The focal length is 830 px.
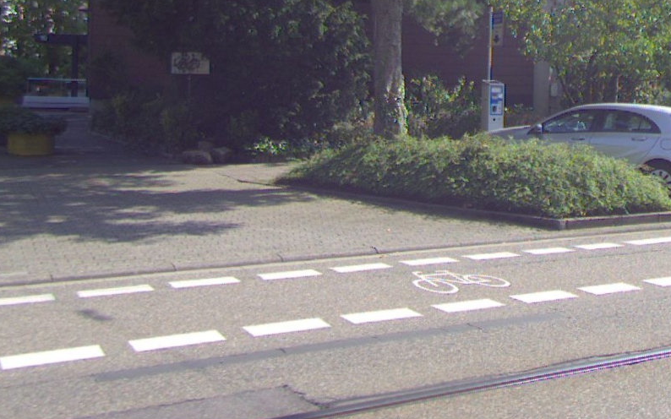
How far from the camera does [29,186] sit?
12.4 meters

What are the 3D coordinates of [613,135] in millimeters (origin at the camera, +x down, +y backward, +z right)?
(-1062, -12382, 4268)

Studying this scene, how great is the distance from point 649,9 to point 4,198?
49.5ft

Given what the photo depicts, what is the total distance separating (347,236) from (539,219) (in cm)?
245

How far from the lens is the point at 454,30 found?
66.4 feet

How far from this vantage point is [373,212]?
34.4 feet

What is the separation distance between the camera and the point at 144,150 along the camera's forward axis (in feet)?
59.3

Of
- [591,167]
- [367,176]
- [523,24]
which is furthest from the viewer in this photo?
[523,24]

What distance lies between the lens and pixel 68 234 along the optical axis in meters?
8.89

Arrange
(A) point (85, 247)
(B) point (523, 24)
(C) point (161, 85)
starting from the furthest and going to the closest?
(C) point (161, 85) → (B) point (523, 24) → (A) point (85, 247)

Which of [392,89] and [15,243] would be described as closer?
[15,243]

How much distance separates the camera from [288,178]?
42.3 ft

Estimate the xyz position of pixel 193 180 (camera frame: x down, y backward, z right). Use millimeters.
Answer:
(-452, -13071, -2134)

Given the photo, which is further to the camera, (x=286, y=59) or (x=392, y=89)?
(x=286, y=59)

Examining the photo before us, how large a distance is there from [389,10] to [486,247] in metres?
5.49

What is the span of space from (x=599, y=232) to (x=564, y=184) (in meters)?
0.89

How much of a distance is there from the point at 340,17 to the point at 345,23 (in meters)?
0.16

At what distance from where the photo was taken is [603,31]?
18.9 m

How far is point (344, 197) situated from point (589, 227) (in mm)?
3474

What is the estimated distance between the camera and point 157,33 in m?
15.6

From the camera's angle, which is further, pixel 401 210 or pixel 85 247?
pixel 401 210

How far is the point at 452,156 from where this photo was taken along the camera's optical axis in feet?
36.4

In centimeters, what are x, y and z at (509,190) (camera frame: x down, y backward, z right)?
(-21, -1025, 217)
